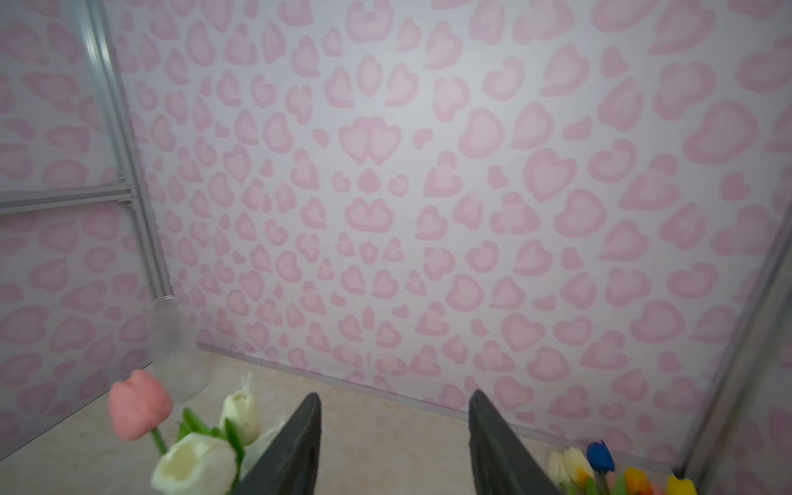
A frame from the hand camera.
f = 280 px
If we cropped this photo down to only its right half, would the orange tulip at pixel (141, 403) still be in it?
No.
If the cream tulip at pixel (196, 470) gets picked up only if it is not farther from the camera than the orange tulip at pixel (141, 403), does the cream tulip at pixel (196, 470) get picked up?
Yes.
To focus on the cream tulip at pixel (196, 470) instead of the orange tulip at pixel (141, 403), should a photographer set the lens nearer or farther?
Nearer.
